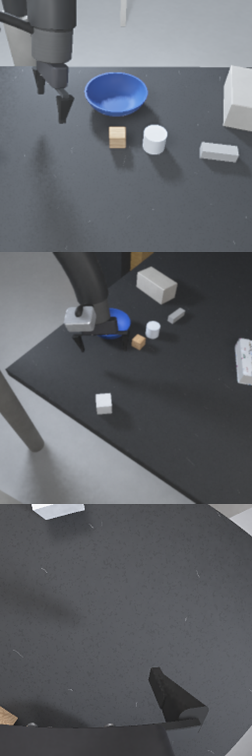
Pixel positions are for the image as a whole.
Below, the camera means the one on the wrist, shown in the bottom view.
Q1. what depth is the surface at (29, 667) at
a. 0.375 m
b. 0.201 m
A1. b. 0.201 m

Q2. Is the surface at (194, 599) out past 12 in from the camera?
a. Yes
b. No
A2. b. No

